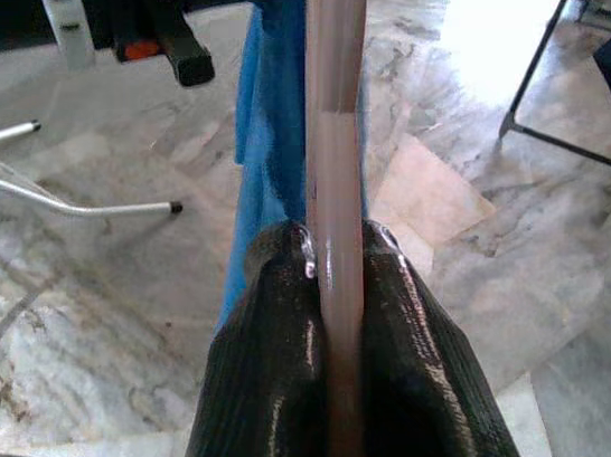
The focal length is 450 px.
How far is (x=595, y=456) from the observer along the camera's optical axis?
73.5cm

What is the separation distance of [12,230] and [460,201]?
1.055 m

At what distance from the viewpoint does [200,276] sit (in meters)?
0.966

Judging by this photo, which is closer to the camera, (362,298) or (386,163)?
(362,298)

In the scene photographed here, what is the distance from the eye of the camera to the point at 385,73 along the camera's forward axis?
1384 mm

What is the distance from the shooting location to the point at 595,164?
111.5 centimetres

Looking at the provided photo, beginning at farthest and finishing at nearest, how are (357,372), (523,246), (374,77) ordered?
(374,77)
(523,246)
(357,372)

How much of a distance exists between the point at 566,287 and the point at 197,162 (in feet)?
2.979

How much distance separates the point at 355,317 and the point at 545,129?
1343mm

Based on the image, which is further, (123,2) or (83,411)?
(83,411)

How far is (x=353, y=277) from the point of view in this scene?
0.215 feet

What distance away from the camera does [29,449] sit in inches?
30.87

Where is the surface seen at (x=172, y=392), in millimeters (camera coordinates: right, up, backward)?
(-242, -301, -828)

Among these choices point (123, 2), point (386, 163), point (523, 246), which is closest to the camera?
point (123, 2)

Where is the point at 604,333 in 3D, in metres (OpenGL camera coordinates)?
(0.581, -0.204, -0.854)

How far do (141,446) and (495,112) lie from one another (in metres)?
1.179

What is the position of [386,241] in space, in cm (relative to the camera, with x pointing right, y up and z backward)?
(1.4, -0.2, -7.7)

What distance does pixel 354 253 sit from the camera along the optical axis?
0.067 metres

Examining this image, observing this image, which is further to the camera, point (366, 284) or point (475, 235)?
point (475, 235)

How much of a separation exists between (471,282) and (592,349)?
24.9cm

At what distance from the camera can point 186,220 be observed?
105.9 centimetres

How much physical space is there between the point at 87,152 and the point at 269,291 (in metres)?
1.306

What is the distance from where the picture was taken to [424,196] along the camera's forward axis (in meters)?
1.077
